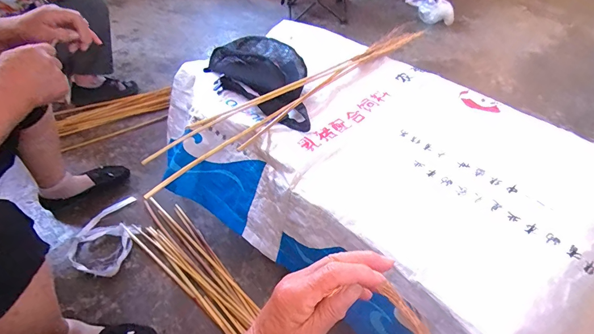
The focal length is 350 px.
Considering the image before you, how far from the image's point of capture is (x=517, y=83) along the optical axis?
4.240 feet

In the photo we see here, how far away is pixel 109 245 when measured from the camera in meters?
0.924

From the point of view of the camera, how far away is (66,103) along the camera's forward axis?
4.383 ft

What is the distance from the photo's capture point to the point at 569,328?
1.520 feet

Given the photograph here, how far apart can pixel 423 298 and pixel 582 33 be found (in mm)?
1579

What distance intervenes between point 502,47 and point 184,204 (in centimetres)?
138.9

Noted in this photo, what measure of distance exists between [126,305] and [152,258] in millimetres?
121

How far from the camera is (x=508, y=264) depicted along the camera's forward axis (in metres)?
0.500

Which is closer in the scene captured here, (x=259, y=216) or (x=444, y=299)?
(x=444, y=299)

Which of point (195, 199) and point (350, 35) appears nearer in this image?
point (195, 199)

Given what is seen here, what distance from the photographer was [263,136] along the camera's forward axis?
70.9cm

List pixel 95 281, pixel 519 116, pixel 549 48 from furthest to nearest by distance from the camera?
pixel 549 48 > pixel 95 281 > pixel 519 116

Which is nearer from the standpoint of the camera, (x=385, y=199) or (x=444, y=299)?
(x=444, y=299)

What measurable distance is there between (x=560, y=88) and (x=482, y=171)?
0.956 m

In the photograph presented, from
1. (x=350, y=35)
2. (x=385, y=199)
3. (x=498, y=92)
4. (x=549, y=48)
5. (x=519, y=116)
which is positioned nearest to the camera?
(x=385, y=199)

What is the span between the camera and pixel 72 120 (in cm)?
126.5

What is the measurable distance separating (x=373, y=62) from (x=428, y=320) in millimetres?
621

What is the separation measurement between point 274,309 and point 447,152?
1.656 ft

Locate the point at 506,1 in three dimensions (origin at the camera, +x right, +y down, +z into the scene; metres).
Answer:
(1.001, -0.789, 1.651)

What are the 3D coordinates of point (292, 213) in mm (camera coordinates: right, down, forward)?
(-9, 88, 649)

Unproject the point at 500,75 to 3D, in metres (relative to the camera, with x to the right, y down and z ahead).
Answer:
(0.781, -0.350, 1.325)

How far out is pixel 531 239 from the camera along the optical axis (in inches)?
20.35

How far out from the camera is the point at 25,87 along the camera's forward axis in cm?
51.7
